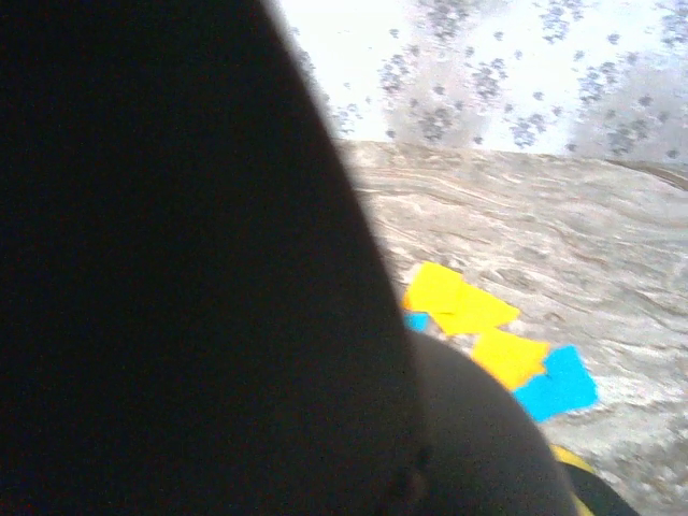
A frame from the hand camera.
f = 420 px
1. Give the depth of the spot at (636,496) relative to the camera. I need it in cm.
About 27.9 cm.
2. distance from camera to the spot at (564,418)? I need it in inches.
About 12.5 in.
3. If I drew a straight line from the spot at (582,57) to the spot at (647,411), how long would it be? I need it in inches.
About 14.5 in.
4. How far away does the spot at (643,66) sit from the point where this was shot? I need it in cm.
About 45.2 cm.
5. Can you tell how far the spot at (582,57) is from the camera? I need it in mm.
About 458 mm.
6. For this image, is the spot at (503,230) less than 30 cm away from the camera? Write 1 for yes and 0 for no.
0
